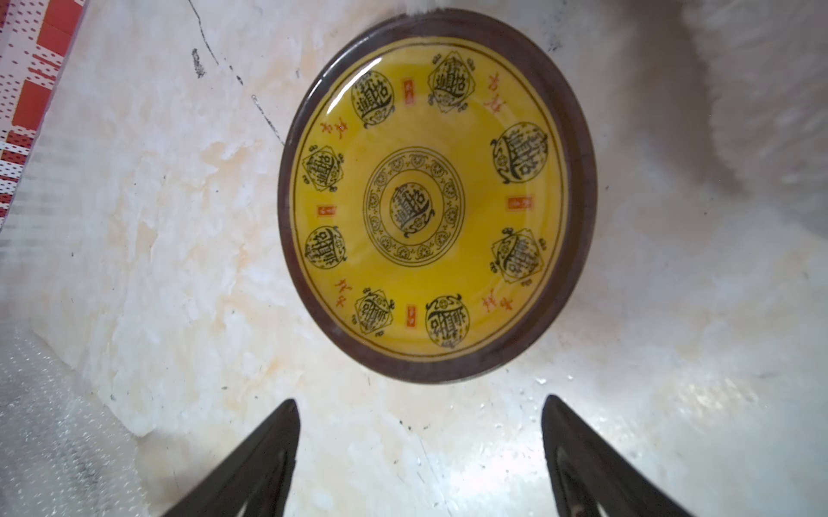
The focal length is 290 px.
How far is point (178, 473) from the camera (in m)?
0.240
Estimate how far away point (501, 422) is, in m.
0.139
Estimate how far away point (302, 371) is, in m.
0.185
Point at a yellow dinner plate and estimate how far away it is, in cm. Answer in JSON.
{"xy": [438, 194], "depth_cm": 14.0}
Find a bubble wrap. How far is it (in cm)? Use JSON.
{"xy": [93, 462], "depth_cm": 29.6}
